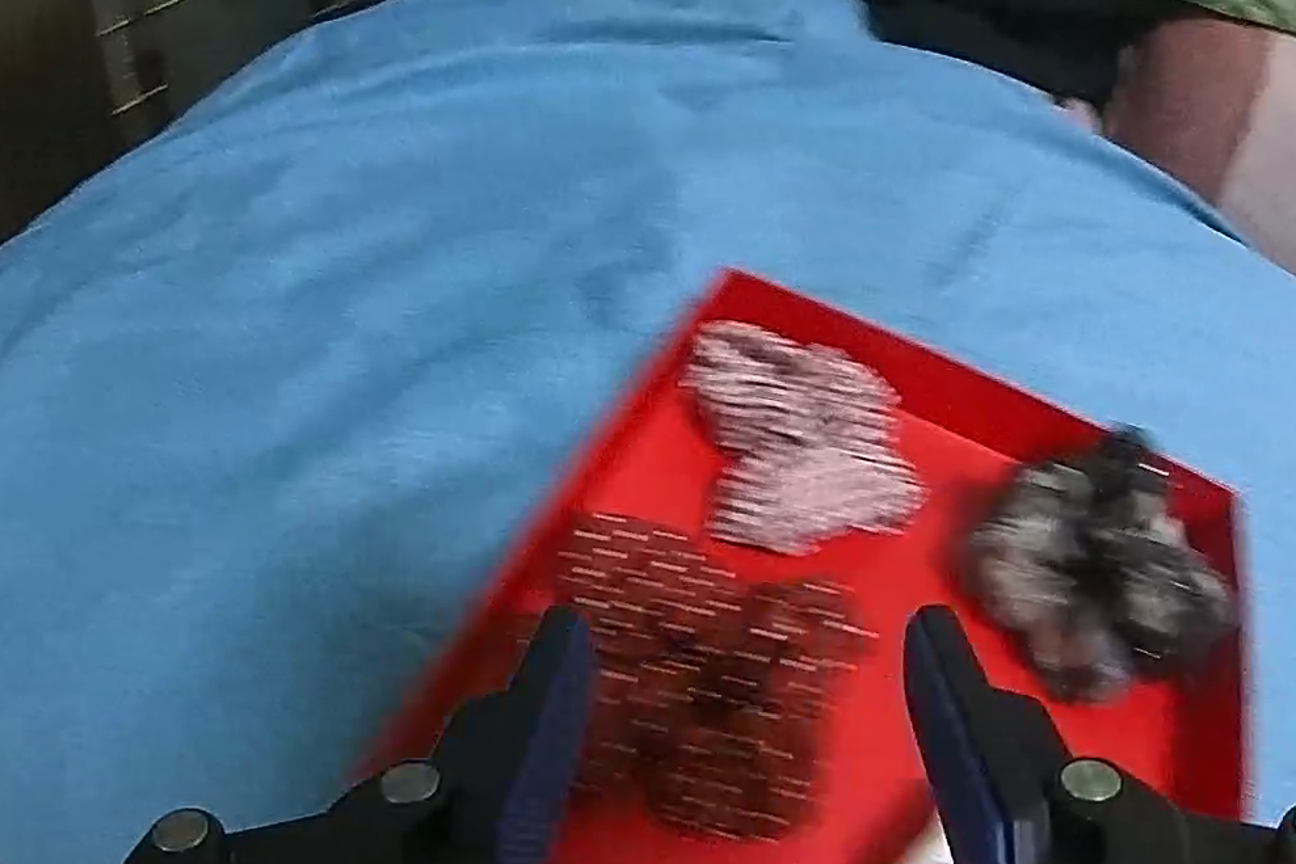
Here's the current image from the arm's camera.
Query: To slide the grey-and-black ruffled scrunchie to the horizontal centre of the photo, which way should it move, right or left?
Result: Left.
Query: Moving a pointer rightward across the image, is the dark red dotted bow at (718, 696) reached after the grey-and-black ruffled scrunchie?
Result: No.
